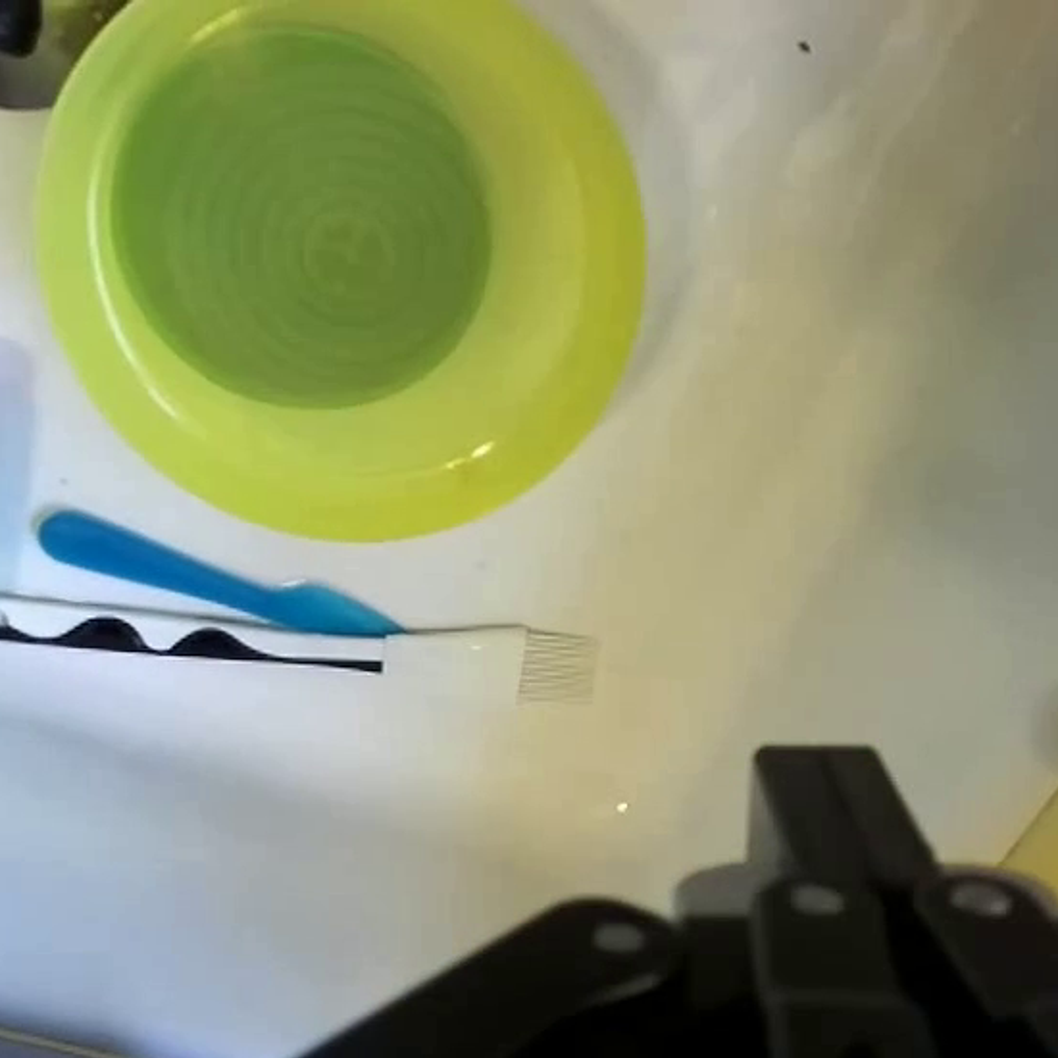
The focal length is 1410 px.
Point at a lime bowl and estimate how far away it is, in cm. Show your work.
Location: (343, 224)
Edges: (41, 270), (643, 270)
Size in pixels = 643 − 41 = 602 px
Physical size ≈ 18.6 cm
Distance from the camera = focal length × physical size ÷ size in pixels = 1410 × 18.6 ÷ 602 = 43.6 cm
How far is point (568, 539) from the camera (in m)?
0.568
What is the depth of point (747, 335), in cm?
52.2
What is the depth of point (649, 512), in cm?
56.2
